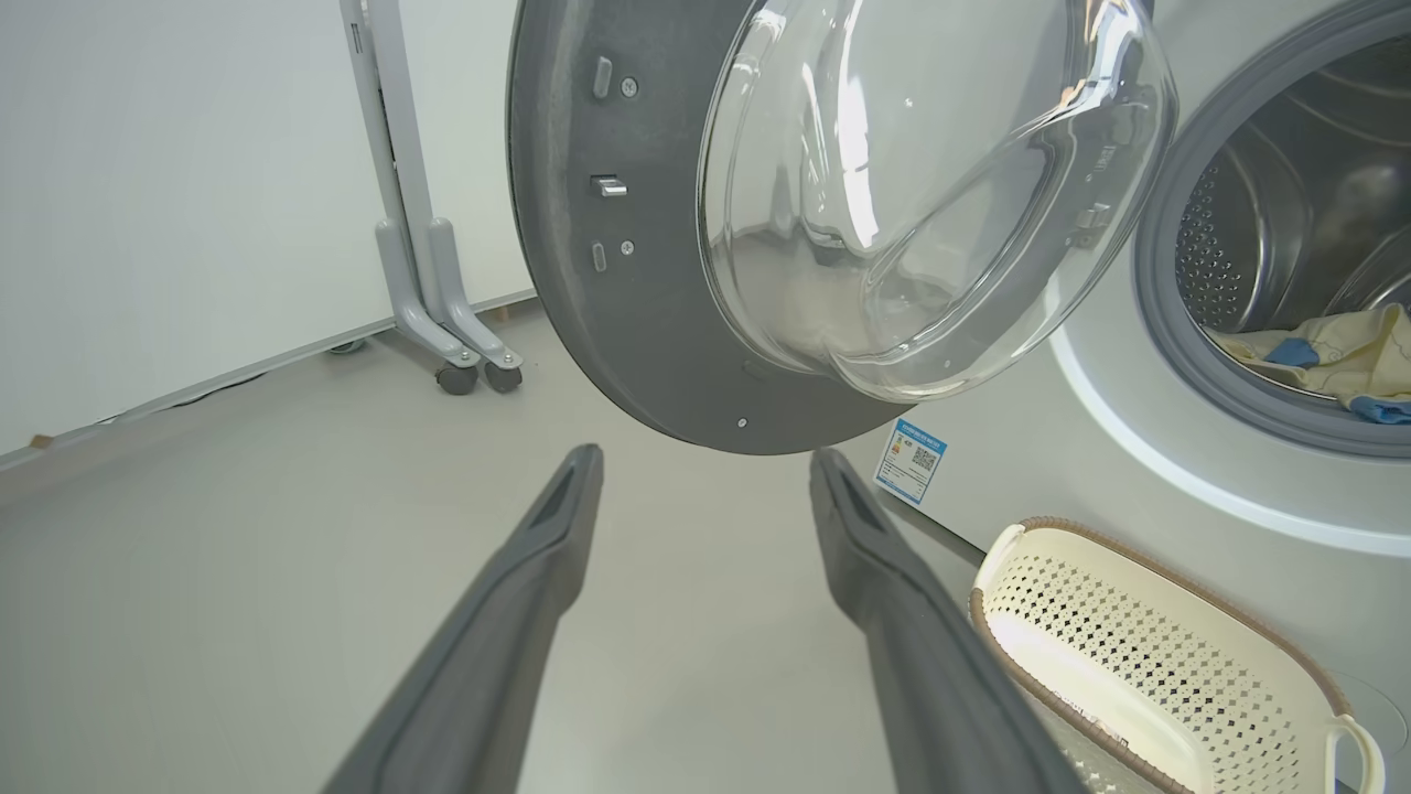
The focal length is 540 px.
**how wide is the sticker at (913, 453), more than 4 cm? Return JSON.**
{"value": true}

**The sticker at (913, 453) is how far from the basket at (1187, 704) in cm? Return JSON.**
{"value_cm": 35.7}

